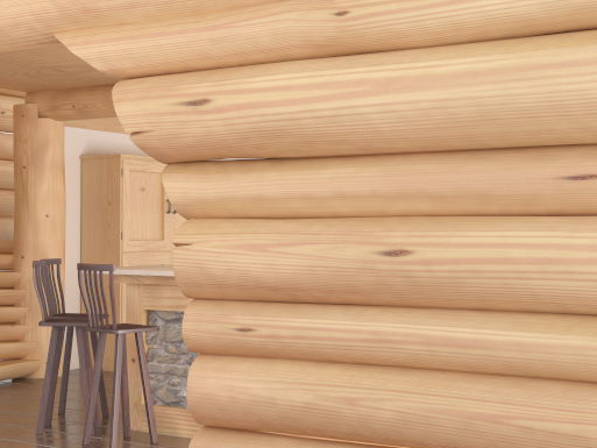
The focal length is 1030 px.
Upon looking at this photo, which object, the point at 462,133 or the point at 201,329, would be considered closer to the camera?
the point at 462,133

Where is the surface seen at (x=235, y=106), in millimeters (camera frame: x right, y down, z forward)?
(-335, -625, 5477)

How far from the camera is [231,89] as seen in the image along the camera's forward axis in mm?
5523

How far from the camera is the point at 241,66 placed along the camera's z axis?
5.68m

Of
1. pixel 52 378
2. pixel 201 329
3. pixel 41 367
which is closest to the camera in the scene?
pixel 201 329

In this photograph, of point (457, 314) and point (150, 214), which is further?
point (150, 214)

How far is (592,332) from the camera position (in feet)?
15.3

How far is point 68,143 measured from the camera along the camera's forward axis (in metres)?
11.3

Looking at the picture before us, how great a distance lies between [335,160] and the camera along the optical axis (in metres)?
5.44

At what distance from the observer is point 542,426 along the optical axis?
470 cm

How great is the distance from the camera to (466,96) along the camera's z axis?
15.9 feet

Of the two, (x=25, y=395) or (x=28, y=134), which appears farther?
(x=28, y=134)

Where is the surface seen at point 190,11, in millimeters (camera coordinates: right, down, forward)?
(-612, -1205, 5806)

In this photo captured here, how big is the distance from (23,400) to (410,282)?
17.6 feet

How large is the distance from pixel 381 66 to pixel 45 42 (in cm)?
243

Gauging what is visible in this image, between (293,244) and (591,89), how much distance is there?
165cm

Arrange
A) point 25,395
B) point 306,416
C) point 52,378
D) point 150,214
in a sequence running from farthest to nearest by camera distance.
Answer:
point 150,214
point 25,395
point 52,378
point 306,416

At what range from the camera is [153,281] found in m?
7.84

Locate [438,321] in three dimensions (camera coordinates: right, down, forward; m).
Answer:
(0.66, 0.47, 5.02)

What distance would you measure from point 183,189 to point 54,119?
17.7 feet

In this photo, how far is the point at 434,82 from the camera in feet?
16.2

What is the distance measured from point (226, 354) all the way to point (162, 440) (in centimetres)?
222

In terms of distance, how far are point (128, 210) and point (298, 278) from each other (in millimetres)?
6295
